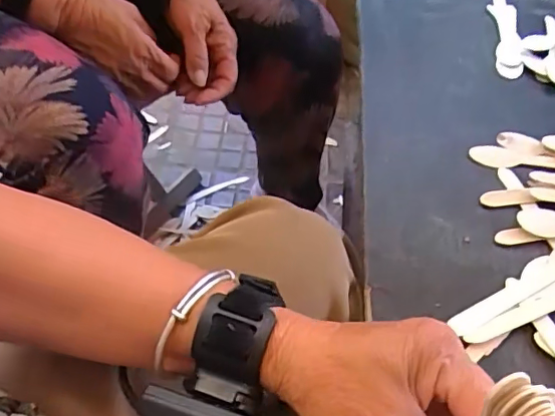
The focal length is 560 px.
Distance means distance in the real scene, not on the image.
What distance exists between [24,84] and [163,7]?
0.273 meters

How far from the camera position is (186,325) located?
28.9cm

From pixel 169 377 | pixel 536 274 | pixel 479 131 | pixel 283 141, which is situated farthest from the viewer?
pixel 283 141

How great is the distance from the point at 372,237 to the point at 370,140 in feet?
0.378

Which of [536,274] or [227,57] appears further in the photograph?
[227,57]

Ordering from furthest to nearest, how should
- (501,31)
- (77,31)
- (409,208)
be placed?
(501,31), (77,31), (409,208)

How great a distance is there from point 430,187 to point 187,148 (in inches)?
33.01

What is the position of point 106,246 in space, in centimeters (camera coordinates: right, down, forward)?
(-9.3, 2.1, 31.5)

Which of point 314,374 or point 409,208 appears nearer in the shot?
point 314,374

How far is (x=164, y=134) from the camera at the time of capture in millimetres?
1256

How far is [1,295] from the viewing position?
31.5cm

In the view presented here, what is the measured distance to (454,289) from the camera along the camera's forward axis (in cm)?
41.4

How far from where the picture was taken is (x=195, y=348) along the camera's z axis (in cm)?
28.0

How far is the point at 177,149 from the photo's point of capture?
1.238 meters

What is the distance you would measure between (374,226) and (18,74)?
0.317m

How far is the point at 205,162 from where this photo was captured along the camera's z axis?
118.3cm

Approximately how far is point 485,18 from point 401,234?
0.427 meters

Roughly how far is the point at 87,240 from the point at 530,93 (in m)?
0.502

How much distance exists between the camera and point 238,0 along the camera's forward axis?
67.6cm

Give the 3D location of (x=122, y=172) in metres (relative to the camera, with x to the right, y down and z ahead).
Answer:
(-0.133, -0.029, 0.504)

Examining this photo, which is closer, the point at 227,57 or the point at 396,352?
the point at 396,352

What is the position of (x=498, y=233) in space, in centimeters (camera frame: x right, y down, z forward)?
(18.4, 2.1, 45.3)

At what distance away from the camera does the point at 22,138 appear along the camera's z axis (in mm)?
475
